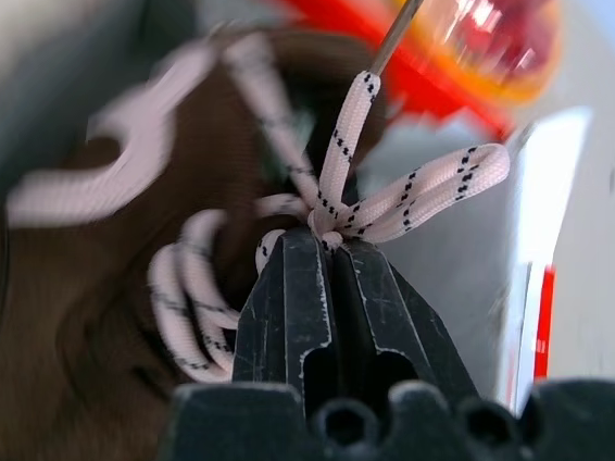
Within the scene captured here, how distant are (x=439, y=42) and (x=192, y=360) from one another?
226mm

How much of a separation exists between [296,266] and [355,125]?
0.115 feet

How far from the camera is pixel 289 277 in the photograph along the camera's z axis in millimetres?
70

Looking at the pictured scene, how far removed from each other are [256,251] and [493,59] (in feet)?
0.737

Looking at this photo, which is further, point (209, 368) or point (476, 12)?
point (476, 12)

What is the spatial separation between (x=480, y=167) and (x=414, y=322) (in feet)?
0.121

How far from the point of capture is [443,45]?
0.247 meters

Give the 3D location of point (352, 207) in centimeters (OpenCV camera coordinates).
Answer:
(1.0, -0.5, 9.4)

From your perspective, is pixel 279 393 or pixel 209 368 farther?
pixel 209 368

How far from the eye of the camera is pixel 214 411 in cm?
5.5

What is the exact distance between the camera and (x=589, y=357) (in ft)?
1.024

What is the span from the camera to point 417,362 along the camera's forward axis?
0.061 metres

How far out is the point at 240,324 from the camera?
6.9 cm

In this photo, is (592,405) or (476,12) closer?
(592,405)

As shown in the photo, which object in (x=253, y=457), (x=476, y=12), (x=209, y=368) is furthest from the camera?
(x=476, y=12)

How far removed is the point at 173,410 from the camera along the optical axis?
0.177ft

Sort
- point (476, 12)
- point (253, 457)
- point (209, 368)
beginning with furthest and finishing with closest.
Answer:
1. point (476, 12)
2. point (209, 368)
3. point (253, 457)

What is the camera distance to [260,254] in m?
0.094

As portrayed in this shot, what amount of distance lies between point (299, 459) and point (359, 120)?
6.5 centimetres

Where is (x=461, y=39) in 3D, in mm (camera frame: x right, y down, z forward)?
(89, -111, 249)

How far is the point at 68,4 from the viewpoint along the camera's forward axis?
0.505 feet

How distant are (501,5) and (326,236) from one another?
23.6 cm

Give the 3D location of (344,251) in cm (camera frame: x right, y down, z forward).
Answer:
(0.7, 0.4, 8.2)
